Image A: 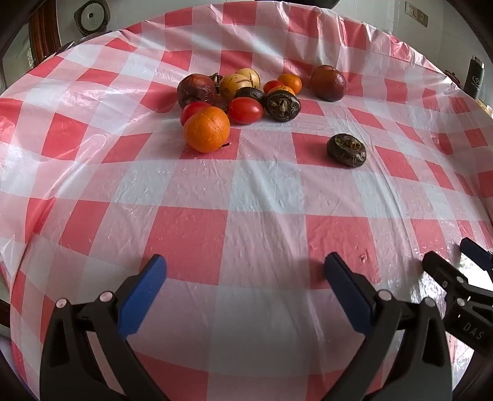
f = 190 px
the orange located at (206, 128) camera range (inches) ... 5.8
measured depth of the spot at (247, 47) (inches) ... 9.7
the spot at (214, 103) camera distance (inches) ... 8.5
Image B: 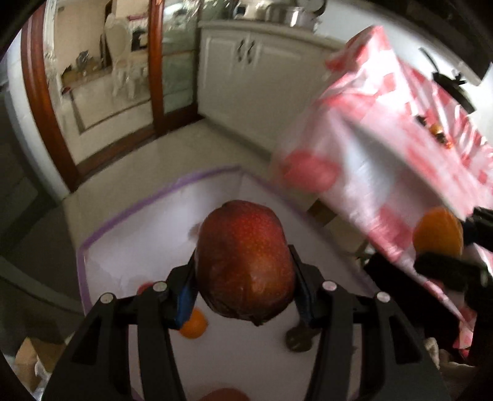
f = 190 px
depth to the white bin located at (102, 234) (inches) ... 6.3
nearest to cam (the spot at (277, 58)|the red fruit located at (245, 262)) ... red fruit located at (245, 262)
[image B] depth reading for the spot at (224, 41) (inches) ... 29.7
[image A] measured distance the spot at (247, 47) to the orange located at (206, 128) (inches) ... 9.2
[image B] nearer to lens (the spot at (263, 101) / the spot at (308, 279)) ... spot at (308, 279)
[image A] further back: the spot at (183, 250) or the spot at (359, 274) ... spot at (183, 250)
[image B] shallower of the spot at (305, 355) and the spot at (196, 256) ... spot at (196, 256)
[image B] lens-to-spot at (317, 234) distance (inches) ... 7.9
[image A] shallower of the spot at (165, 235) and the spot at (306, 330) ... spot at (306, 330)
